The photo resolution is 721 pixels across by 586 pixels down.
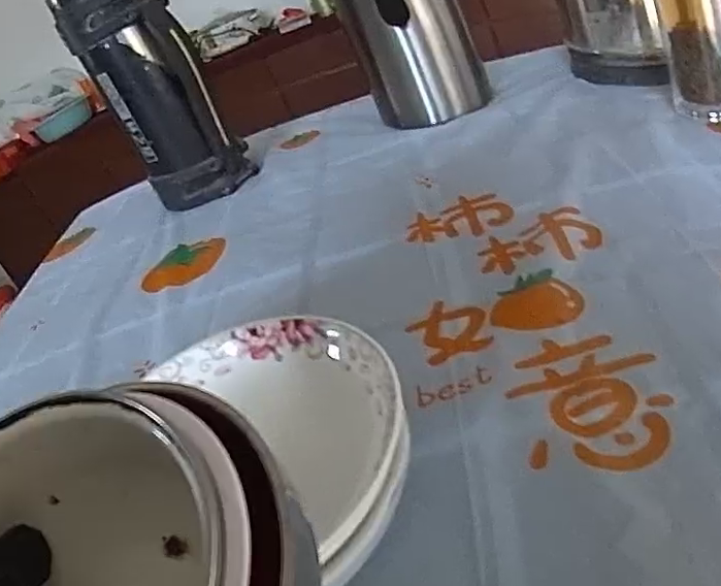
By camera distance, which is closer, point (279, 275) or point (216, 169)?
point (279, 275)

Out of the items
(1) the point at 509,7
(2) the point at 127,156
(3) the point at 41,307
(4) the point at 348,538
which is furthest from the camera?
(2) the point at 127,156

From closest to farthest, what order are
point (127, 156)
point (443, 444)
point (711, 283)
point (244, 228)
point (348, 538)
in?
point (348, 538) → point (443, 444) → point (711, 283) → point (244, 228) → point (127, 156)

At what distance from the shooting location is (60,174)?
247.4 centimetres

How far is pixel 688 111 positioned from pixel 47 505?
0.58m

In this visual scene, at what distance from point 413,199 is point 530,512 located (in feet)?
1.06

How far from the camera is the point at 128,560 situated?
0.502 feet

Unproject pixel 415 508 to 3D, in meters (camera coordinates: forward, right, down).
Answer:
(0.260, 0.025, 0.090)

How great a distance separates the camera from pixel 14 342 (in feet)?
1.97

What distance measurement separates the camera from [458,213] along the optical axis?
1.557ft

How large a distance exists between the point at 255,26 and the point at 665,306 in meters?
2.40

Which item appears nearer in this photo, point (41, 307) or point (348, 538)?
point (348, 538)

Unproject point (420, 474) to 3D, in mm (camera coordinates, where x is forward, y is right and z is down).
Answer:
(275, 28, 79)

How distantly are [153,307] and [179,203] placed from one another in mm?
226

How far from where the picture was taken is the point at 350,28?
657 millimetres

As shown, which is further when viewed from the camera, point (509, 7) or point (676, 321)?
point (509, 7)

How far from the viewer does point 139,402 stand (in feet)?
0.45

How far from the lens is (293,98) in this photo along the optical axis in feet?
7.59

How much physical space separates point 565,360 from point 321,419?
128 millimetres

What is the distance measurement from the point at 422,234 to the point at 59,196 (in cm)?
248.8

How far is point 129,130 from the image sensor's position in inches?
26.25

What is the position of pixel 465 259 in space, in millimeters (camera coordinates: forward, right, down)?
(417, 70, -24)

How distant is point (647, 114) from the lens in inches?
21.04
